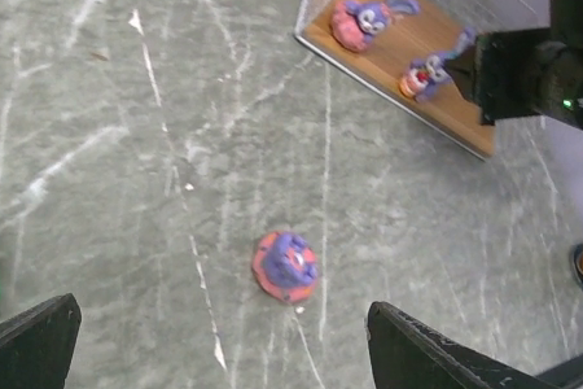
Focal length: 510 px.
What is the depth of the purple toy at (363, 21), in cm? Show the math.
True size ≈ 8.8 cm
Endpoints: (332, 32), (417, 4)
Size in the image = √((417 − 332)² + (32 − 4)²) = 89 px
Depth = focal length × true size / size in the image = 510 × 8.8 / 89 = 50.4 cm
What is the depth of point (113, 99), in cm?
42.0
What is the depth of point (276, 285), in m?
0.414
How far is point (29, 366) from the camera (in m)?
0.116
